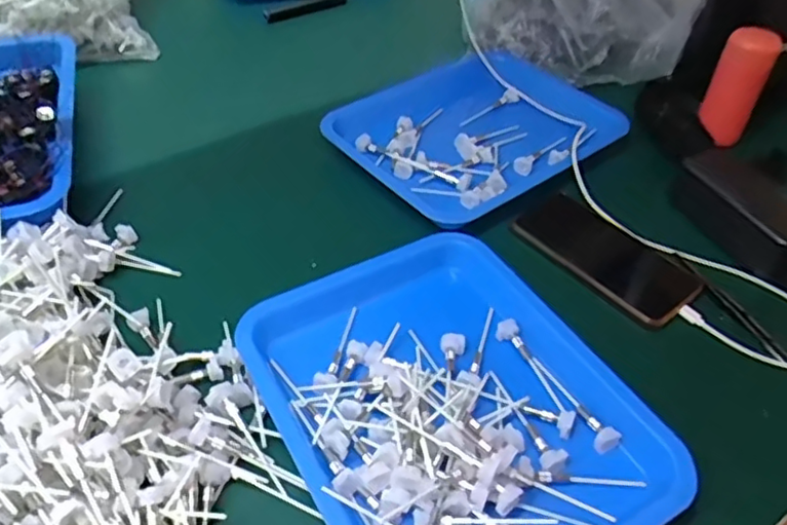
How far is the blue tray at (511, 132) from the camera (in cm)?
69.9
